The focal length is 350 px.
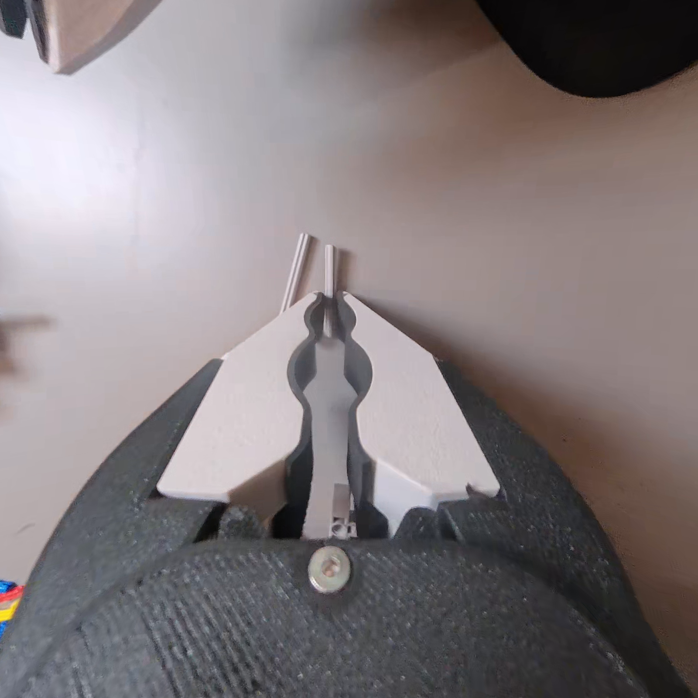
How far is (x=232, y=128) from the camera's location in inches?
5.47

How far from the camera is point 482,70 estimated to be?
0.133 metres

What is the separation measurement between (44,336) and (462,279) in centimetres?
19.6

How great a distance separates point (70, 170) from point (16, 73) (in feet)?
0.141

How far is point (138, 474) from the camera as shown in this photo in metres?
0.066

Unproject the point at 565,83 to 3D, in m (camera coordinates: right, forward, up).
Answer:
(0.081, 0.131, 0.101)

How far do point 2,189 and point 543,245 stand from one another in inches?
9.36

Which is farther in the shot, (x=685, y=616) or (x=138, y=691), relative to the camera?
(x=685, y=616)

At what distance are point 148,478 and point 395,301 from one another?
0.379 feet

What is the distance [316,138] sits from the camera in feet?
0.458

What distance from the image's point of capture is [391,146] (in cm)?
14.0

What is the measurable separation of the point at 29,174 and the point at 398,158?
0.162 metres

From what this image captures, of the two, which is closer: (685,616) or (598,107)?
(598,107)

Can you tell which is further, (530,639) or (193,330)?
(193,330)

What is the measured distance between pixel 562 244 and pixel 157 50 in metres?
0.185

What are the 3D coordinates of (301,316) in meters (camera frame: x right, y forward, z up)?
(-0.016, 0.114, 0.011)

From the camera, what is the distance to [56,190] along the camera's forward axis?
145 mm

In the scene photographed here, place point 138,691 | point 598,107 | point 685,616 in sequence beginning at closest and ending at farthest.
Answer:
point 138,691, point 598,107, point 685,616

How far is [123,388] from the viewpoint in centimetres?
16.7

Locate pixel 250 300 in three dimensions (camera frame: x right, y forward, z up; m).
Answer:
(-0.045, 0.156, 0.023)

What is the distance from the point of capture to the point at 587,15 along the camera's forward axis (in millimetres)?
114

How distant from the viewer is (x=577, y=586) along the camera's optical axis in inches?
2.21

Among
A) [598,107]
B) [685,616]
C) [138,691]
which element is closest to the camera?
[138,691]
